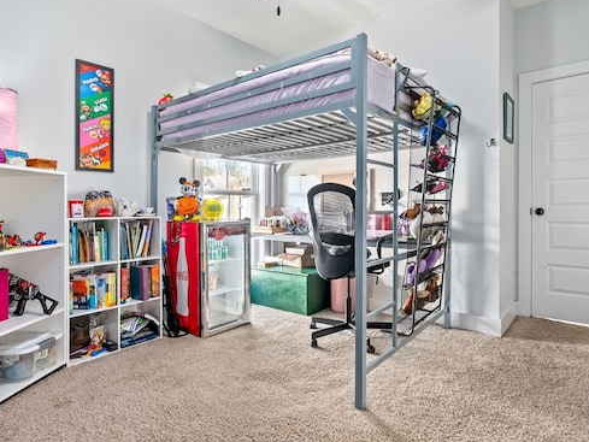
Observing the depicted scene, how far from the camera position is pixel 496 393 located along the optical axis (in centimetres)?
186

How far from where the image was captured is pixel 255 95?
233 cm

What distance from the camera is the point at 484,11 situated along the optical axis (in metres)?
2.73

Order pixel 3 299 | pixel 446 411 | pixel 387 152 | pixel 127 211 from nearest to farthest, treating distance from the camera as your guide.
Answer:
1. pixel 446 411
2. pixel 3 299
3. pixel 127 211
4. pixel 387 152

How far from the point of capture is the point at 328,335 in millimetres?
2789

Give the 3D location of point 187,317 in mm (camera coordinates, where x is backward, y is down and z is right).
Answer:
(-2947, 756, -835)

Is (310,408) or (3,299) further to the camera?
(3,299)

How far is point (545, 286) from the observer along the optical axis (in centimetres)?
309

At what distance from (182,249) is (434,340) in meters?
2.04

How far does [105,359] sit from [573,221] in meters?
3.70

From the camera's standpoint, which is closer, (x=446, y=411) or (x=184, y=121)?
(x=446, y=411)

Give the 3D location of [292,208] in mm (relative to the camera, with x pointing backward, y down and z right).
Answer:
(-4033, -133, -19)

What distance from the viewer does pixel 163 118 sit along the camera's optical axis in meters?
3.06

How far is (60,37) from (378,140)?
2422 millimetres

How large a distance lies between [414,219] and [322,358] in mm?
1093

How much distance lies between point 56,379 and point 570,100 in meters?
4.18

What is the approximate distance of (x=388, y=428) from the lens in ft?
5.24

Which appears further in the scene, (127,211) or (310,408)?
(127,211)

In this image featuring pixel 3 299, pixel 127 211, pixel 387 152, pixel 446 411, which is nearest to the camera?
pixel 446 411

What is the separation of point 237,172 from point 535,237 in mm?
3023

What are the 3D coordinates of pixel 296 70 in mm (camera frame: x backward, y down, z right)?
(-2108, -865, 18)

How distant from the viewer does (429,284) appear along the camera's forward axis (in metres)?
2.54

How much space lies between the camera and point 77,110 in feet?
9.06
